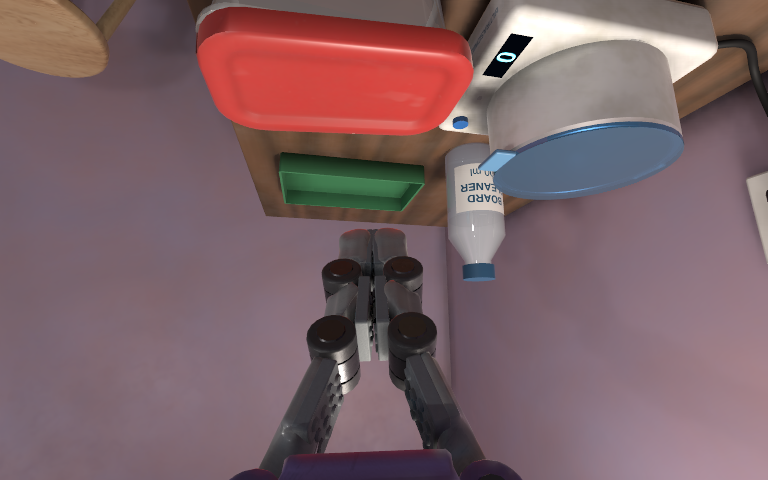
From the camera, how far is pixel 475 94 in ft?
0.948

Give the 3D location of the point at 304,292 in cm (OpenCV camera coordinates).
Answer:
(-21.7, 14.3, 97.5)

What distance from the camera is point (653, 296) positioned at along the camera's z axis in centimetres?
42.8

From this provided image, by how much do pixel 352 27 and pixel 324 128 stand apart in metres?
0.091

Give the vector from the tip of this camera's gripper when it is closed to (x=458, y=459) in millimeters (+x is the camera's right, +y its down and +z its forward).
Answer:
(18, 34, -59)

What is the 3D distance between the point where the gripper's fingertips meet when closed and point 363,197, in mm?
495

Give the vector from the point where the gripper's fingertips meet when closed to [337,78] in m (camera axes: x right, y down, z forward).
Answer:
(-0.026, -0.114, 0.100)

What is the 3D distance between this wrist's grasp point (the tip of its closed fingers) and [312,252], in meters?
0.897

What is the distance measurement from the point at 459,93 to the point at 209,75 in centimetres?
16.0

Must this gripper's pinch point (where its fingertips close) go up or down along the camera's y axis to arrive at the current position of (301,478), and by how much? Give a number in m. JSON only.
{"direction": "down", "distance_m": 0.028}

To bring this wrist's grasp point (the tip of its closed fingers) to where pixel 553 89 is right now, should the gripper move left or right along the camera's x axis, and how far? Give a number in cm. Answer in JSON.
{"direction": "right", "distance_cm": 11.8}

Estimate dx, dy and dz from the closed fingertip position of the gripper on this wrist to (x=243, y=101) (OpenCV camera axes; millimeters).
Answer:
(-93, -105, 116)

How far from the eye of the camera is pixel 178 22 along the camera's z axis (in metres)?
1.081

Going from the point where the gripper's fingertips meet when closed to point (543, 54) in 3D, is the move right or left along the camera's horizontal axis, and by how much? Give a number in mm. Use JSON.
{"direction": "right", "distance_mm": 114}

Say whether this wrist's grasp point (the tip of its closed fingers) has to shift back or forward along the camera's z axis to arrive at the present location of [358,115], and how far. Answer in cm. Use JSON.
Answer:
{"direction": "forward", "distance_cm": 14.3}

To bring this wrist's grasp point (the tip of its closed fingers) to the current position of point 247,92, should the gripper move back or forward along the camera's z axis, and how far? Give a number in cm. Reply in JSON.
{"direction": "forward", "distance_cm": 10.7}

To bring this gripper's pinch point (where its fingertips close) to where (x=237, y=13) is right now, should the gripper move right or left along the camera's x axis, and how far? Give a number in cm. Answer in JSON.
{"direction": "left", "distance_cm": 7.3}

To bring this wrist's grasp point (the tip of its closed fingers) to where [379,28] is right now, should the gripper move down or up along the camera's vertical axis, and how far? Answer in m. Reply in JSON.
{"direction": "up", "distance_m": 0.130}

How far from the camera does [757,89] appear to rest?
1.029ft

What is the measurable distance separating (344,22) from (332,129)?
0.300 ft
